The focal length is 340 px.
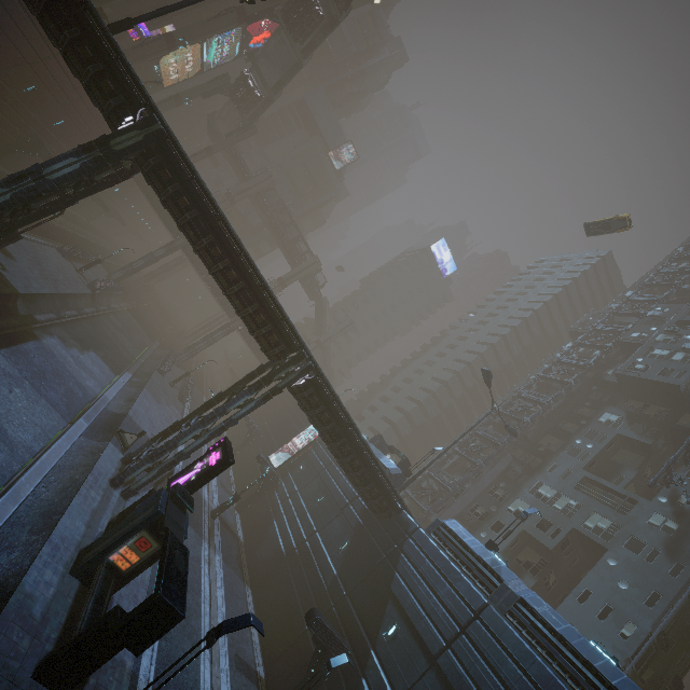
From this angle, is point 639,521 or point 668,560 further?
point 639,521

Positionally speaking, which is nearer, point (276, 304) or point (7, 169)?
point (276, 304)

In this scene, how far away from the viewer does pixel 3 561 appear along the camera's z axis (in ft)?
36.6

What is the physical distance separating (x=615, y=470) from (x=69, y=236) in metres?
66.6

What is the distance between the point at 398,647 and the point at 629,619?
1933 centimetres

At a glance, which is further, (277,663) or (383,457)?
(383,457)

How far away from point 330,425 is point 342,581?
1045 cm

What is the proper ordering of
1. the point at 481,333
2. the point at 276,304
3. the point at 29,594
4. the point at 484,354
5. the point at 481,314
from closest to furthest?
the point at 29,594 → the point at 276,304 → the point at 484,354 → the point at 481,333 → the point at 481,314

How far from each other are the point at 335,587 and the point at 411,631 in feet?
18.5

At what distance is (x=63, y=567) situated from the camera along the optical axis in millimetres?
12070

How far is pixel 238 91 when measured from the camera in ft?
162

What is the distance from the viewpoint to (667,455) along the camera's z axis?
117 ft

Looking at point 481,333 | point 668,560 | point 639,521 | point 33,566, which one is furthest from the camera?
point 481,333

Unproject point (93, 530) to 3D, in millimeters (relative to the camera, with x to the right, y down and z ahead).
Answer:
(-10569, 7808, 14484)

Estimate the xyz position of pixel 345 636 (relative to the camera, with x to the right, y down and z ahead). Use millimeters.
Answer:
(30, 15995, 18922)

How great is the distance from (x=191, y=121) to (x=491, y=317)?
7768 cm

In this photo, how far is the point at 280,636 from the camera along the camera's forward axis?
68.7 ft

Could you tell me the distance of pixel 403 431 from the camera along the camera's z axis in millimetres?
59125

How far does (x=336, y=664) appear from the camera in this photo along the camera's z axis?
13.8m

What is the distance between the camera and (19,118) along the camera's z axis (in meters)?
30.0

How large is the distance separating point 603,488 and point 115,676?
39.6 m

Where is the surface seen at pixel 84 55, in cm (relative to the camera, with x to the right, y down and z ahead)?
(-1099, -1222, 1456)

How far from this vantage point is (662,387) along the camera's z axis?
36312mm
